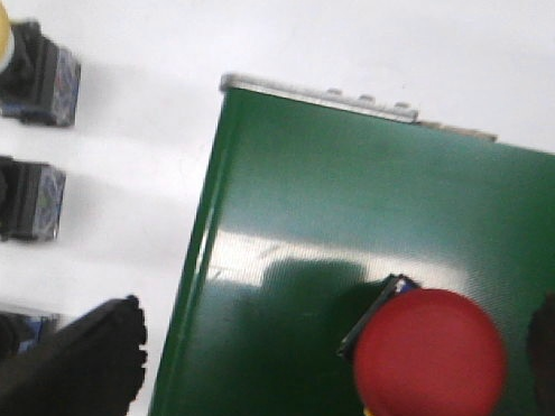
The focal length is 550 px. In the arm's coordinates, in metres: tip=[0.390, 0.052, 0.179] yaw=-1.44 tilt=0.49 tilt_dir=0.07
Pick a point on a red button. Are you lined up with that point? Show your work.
Red button: pixel (431, 357)
Spot straight below the gripper: (324, 328)
Offset right in the image ≈ 0.026 m
Offset up in the image ≈ 0.000 m
Image right, in the arm's axes = (cos(yaw), sin(yaw)) = (cos(-1.44), sin(-1.44)) = (0.130, -0.991)
Image up, in the arm's axes = (-sin(yaw), cos(yaw)) = (0.991, 0.130)
Move = offset right × image right + offset up × image up = 0.026 × (0.130, -0.991) + 0.000 × (0.991, 0.130) = (0.003, -0.026) m
New position = tip + move = (0.390, 0.052) + (0.003, -0.026) = (0.393, 0.026) m
Length of the move = √(0.003² + (-0.026)²) = 0.026 m
Lined up (within 0.02 m)? 0.026 ≥ 0.02, so no
